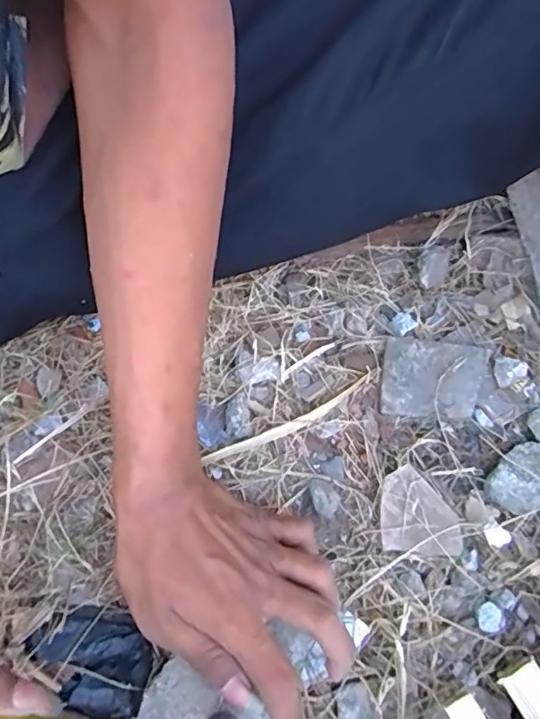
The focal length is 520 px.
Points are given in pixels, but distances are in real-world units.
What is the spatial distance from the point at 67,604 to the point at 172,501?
0.094m

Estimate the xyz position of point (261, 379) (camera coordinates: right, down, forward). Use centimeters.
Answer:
(-0.6, 1.4, 37.4)

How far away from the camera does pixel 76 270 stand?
30.0 cm

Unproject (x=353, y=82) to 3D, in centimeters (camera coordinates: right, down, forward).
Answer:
(4.1, -13.6, 25.7)

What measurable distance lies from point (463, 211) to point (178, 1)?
270 mm

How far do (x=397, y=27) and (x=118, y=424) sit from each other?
9.41 inches

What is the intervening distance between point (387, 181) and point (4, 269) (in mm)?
213

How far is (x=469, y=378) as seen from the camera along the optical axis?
36.8 centimetres

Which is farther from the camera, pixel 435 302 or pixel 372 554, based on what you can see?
pixel 435 302

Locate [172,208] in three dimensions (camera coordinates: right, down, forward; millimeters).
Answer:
(-43, -66, 228)

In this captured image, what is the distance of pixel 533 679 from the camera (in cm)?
26.1

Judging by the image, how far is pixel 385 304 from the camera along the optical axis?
0.395 m

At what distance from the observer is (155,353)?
25.5 centimetres

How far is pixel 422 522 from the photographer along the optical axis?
0.329 m

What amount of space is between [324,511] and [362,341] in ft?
0.415

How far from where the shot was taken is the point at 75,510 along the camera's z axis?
331mm

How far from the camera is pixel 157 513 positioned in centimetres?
27.9

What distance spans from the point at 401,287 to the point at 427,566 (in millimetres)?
202

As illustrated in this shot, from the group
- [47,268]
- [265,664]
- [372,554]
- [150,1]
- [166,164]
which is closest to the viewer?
[150,1]

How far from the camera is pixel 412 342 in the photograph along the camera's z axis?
0.379 m

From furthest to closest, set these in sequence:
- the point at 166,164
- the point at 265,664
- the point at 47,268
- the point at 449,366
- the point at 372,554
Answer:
the point at 449,366 > the point at 372,554 > the point at 47,268 > the point at 265,664 > the point at 166,164

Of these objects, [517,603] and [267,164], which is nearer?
[267,164]

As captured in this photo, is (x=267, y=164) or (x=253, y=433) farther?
(x=253, y=433)
